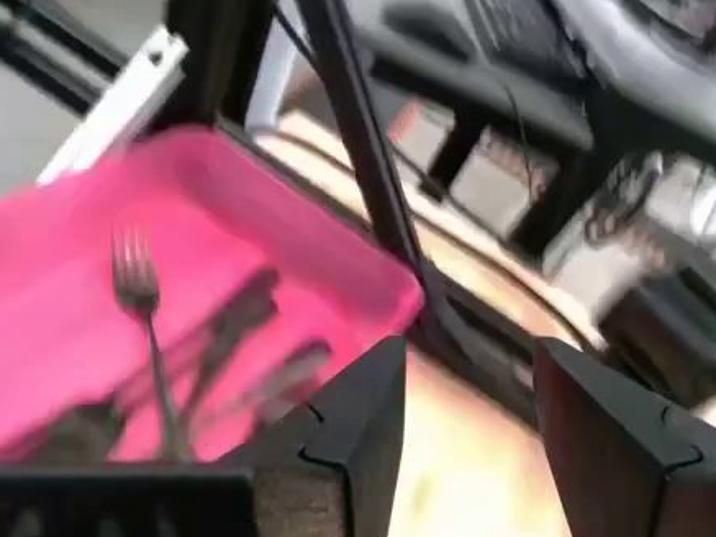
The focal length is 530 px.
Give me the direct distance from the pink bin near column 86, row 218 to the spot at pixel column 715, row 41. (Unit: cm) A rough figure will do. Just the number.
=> 110
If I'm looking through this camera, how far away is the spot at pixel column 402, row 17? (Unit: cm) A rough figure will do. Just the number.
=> 61
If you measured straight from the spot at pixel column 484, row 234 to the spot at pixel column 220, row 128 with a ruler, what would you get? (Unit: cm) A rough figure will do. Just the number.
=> 25
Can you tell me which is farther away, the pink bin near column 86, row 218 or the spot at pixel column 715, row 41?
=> spot at pixel column 715, row 41
